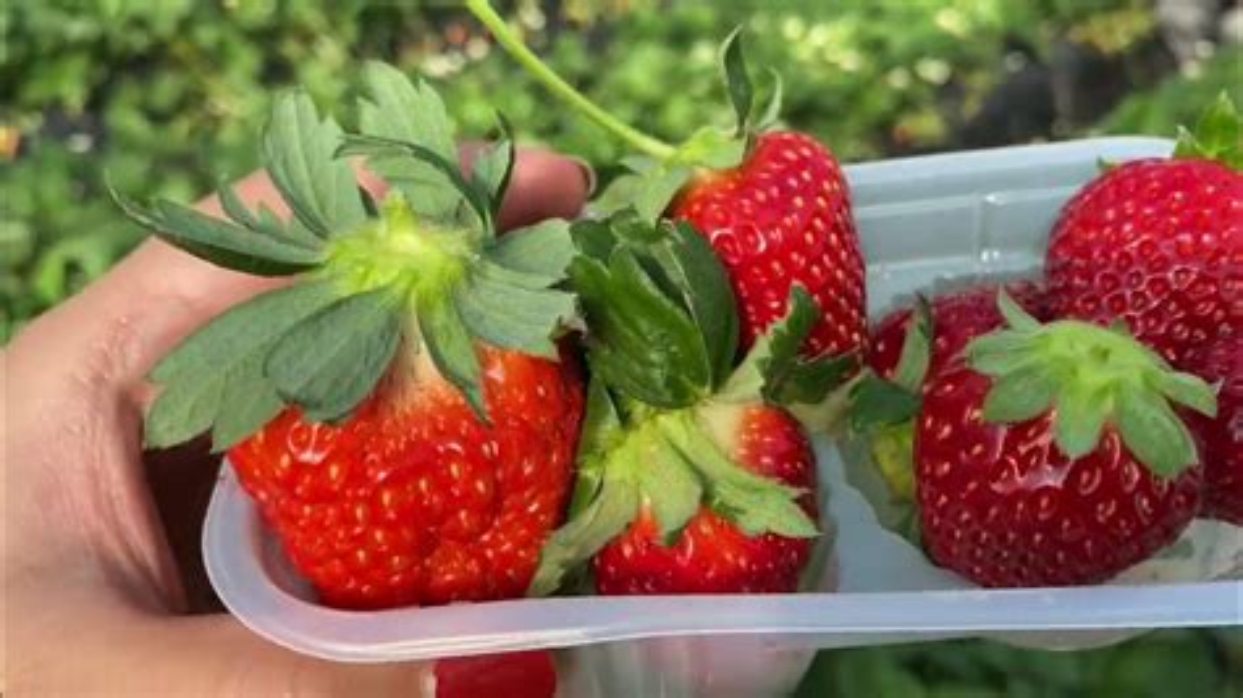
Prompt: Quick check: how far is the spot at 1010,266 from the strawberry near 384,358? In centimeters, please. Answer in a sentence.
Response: The straight-line distance between the spot at 1010,266 and the strawberry near 384,358 is 12.8 centimeters.

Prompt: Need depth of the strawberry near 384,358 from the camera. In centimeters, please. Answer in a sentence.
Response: In camera coordinates, the strawberry near 384,358 has a depth of 39.7 centimeters.

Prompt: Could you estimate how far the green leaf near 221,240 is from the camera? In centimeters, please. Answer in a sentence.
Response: From the lens, the green leaf near 221,240 is about 40.6 centimeters away.

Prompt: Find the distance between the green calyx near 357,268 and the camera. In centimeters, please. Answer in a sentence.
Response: The distance between the camera and the green calyx near 357,268 comes out to 40.4 centimeters.

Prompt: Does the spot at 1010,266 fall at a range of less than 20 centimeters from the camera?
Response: No.

